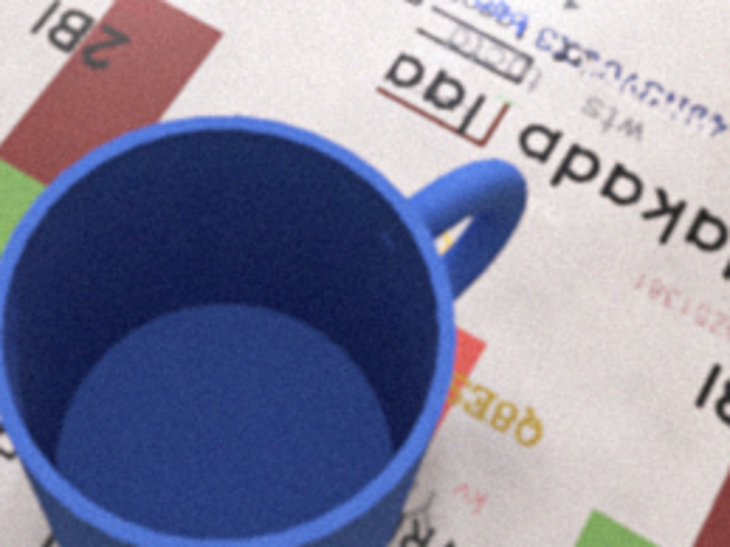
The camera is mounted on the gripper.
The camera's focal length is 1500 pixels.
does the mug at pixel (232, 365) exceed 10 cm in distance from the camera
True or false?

true

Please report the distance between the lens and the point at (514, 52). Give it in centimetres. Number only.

40.3

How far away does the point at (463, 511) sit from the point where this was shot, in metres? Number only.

0.354

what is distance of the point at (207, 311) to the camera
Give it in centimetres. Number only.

36.3

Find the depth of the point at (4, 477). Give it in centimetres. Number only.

34.8

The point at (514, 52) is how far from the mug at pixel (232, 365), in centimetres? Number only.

11.7

